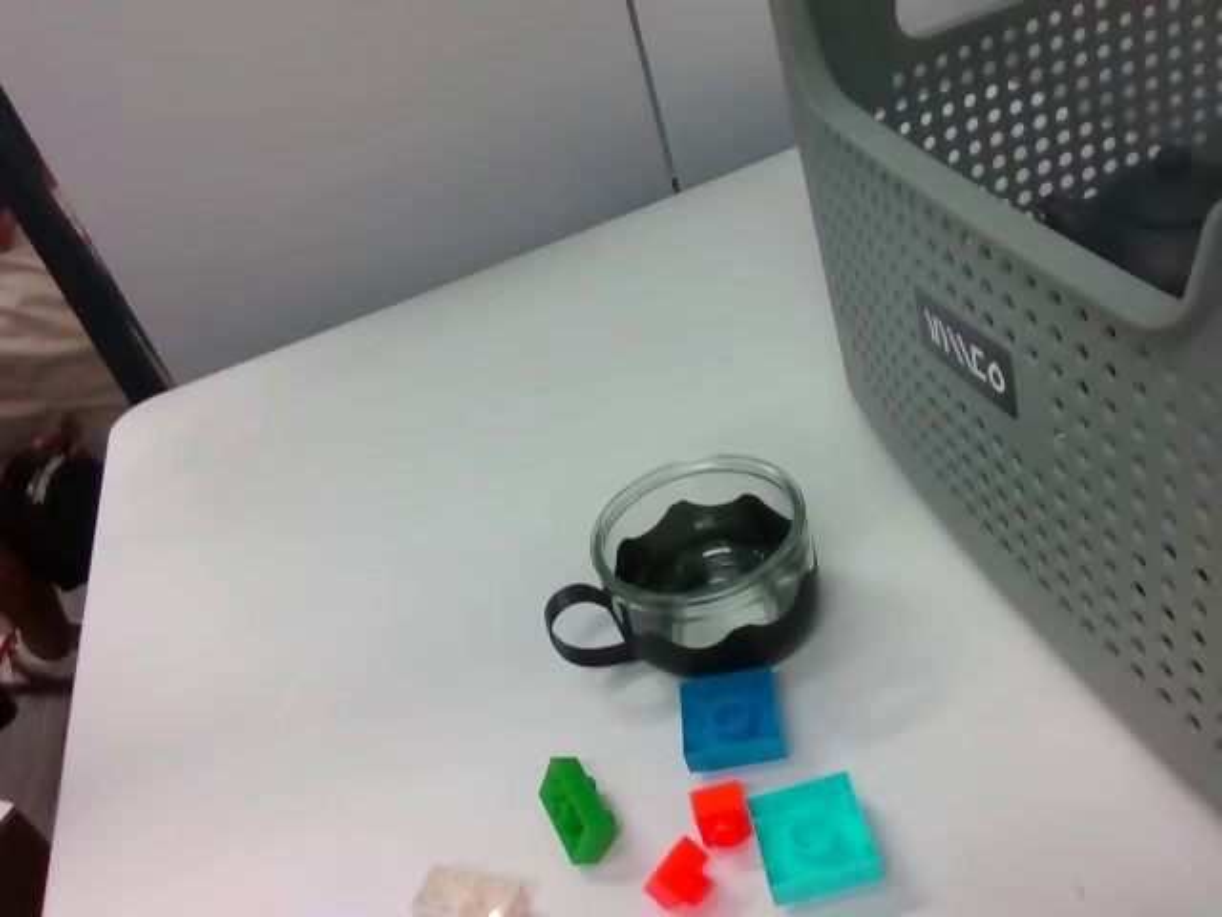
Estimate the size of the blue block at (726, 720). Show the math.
Physical size ≈ 3.2 cm
Endpoints: (681, 728), (779, 711)
Apparent size = √((779 − 681)² + (728 − 711)²) = 99 px
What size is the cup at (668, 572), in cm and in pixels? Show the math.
Physical size ≈ 8.8 cm
Endpoints: (559, 591), (811, 549)
Apparent size = √((811 − 559)² + (591 − 549)²) = 255 px
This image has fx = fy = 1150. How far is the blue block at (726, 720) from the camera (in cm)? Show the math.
Depth = focal length × physical size ÷ apparent size = 1150 × 3.2 ÷ 99 = 37.2 cm
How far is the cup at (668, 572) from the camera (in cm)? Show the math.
Depth = focal length × physical size ÷ apparent size = 1150 × 8.8 ÷ 255 = 39.7 cm
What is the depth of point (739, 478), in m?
0.422
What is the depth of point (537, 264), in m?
0.702
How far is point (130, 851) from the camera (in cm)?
41.7
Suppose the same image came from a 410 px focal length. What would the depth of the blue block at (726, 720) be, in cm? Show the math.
Depth = focal length × physical size ÷ apparent size = 410 × 3.2 ÷ 99 = 13.3 cm
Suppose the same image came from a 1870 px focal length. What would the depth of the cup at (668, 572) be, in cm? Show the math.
Depth = focal length × physical size ÷ apparent size = 1870 × 8.8 ÷ 255 = 64.5 cm
